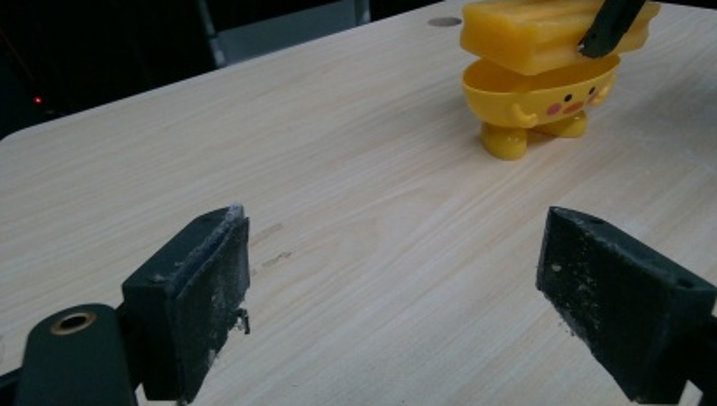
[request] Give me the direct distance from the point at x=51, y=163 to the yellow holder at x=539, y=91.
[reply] approx 41.3cm
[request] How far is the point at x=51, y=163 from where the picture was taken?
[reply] About 34.4cm from the camera.
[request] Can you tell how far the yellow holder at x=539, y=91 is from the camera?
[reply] That's 25.5cm.
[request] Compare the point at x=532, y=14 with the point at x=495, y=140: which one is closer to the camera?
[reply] I'd say the point at x=532, y=14.
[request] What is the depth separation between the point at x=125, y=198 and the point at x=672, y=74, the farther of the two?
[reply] About 7.3cm further away.
